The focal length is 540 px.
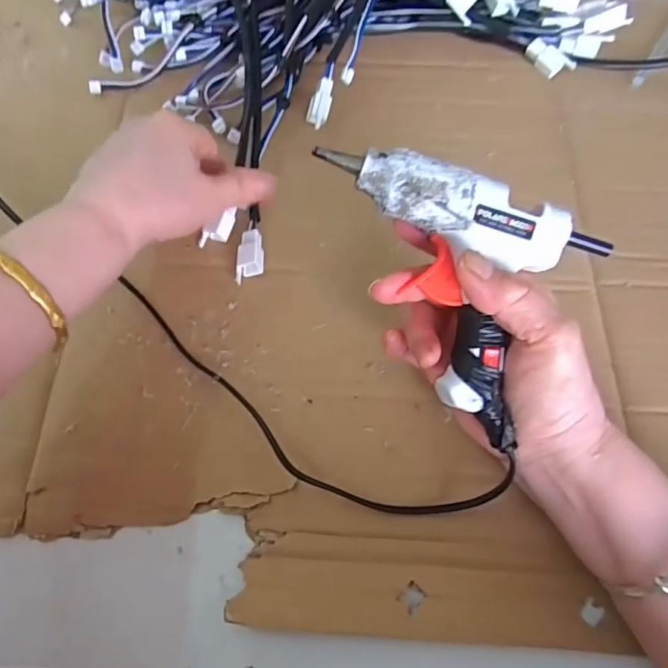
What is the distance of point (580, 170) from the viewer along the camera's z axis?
1.431 feet

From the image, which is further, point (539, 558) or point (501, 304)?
point (539, 558)

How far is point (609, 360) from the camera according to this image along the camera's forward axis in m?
0.358

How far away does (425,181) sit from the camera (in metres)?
0.260

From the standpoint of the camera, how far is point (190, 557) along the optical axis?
0.279 meters

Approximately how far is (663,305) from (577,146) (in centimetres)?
15.0

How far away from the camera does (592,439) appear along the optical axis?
258 millimetres

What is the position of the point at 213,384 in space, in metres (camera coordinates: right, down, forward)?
(-0.074, 0.032, 0.319)

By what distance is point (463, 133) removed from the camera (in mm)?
451

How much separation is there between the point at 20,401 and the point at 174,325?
0.102 metres

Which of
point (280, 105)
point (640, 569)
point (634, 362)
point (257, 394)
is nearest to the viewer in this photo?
point (640, 569)

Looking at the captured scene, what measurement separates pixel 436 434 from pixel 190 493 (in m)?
0.145

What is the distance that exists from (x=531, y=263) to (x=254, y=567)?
208 millimetres

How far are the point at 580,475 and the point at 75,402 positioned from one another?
10.84 inches

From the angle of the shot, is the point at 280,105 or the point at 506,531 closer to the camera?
the point at 506,531

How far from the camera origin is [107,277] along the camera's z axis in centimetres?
27.3

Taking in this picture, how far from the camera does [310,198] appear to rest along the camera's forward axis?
40.9 centimetres

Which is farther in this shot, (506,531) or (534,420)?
(506,531)

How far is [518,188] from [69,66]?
0.384 metres

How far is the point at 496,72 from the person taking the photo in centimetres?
48.3

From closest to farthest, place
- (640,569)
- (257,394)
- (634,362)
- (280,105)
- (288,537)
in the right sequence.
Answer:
1. (640,569)
2. (288,537)
3. (257,394)
4. (634,362)
5. (280,105)

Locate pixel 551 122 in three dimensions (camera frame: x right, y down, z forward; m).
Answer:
(0.171, -0.167, 0.459)

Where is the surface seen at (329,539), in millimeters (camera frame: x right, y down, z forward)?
(-4, 113, 286)
